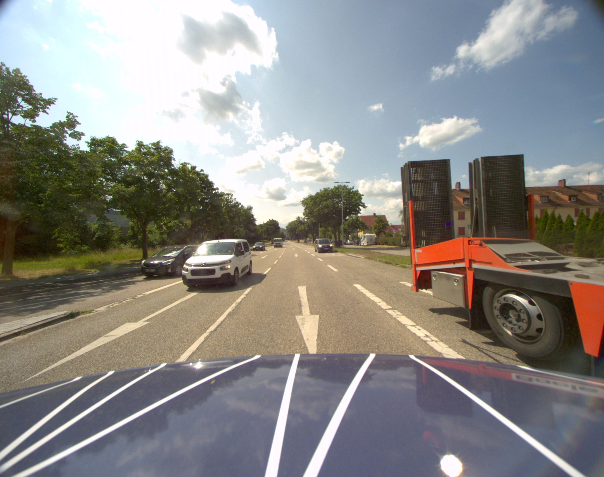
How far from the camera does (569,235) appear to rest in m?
18.8

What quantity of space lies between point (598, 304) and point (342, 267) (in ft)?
36.9

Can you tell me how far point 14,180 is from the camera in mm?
8799

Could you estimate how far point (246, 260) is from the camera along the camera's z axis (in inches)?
396

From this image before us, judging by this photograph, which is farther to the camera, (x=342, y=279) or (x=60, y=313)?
(x=342, y=279)

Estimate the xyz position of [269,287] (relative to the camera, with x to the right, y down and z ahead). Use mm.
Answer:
(-1180, 1805, 8043)

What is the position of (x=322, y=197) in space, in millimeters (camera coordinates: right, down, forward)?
(3321, -6771, 36835)

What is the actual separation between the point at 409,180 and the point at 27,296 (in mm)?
13080

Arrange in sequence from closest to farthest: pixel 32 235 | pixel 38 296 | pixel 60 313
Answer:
1. pixel 60 313
2. pixel 38 296
3. pixel 32 235

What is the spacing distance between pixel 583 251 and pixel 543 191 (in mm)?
55347

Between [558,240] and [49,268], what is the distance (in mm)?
40891

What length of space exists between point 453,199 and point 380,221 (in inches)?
1980

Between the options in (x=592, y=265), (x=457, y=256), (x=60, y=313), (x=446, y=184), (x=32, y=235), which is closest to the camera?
(x=592, y=265)

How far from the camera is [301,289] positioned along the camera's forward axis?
7573 mm

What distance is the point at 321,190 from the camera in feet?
140

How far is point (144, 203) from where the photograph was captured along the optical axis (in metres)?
20.1

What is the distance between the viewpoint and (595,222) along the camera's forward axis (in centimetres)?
1699

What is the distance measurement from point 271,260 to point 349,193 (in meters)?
21.1

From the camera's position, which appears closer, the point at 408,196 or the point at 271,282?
the point at 408,196

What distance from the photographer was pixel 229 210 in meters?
49.6

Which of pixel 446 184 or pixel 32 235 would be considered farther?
pixel 32 235

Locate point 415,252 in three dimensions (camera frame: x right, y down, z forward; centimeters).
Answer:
(232, 29, 460)

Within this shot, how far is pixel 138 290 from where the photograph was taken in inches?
335
